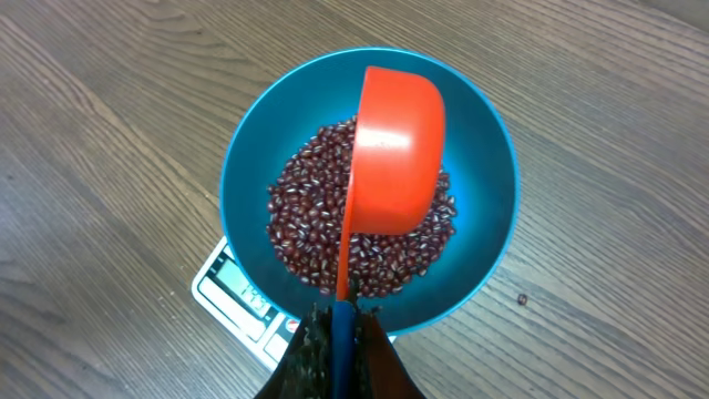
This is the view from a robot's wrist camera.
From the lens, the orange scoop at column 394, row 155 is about 11.5cm away.
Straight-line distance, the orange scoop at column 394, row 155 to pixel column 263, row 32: 30.1cm.
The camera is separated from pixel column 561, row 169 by 28.9cm.
